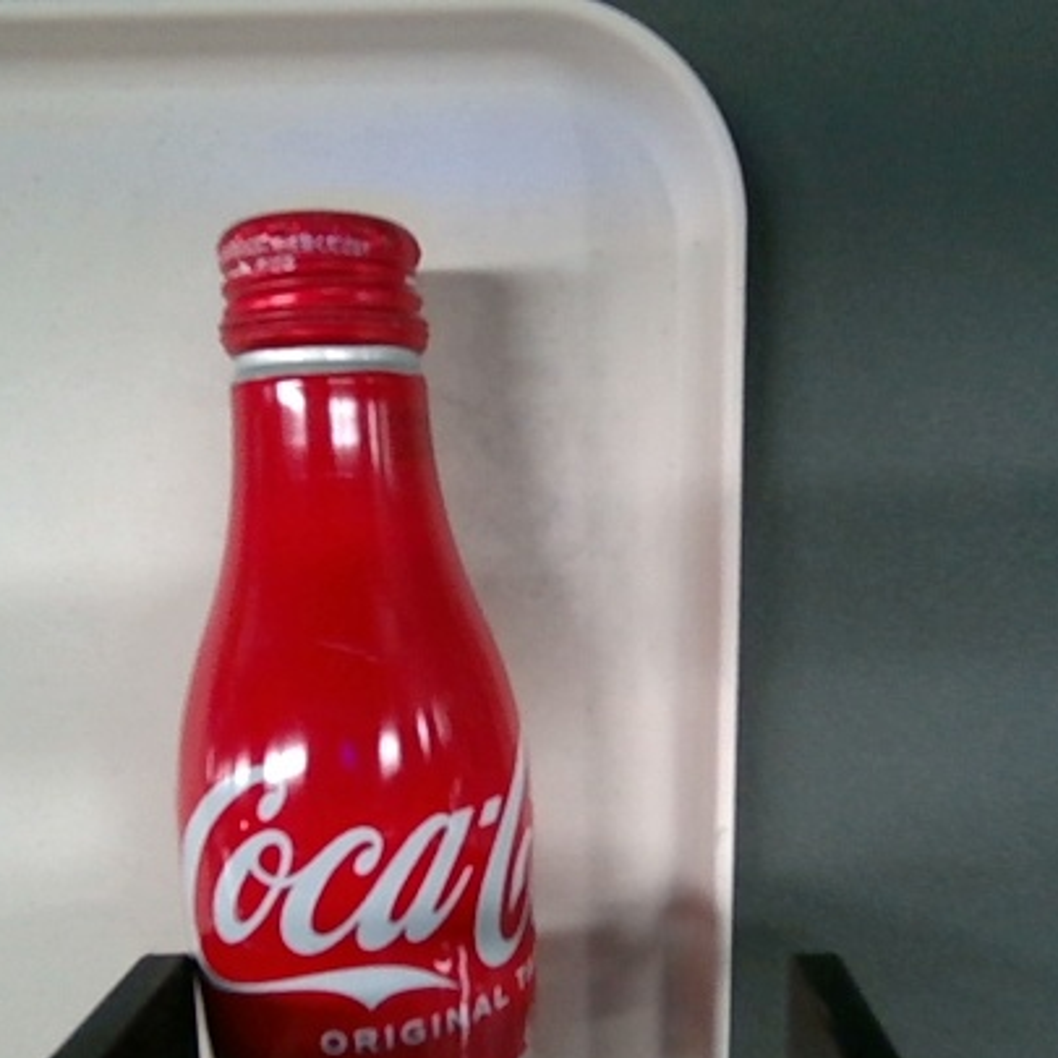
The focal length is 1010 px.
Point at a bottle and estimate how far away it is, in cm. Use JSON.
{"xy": [356, 816], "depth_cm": 12.6}
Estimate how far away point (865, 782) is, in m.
0.182
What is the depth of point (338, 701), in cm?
12.7
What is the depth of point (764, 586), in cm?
17.7
